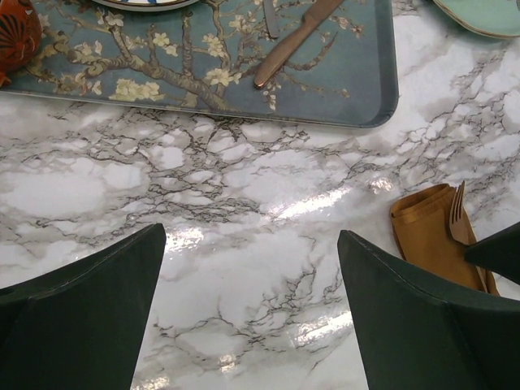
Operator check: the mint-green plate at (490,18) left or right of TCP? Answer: Going by the photo, right.
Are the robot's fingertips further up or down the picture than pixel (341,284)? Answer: In the picture, the robot's fingertips appear further up.
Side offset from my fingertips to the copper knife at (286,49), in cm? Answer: It's 3.1 centimetres to the right.
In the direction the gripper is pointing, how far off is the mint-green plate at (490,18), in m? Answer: Around 0.339 metres forward.
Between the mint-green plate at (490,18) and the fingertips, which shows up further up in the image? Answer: In the image, the mint-green plate at (490,18) appears further up.
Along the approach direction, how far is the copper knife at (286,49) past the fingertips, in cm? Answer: Still 24.6 centimetres.
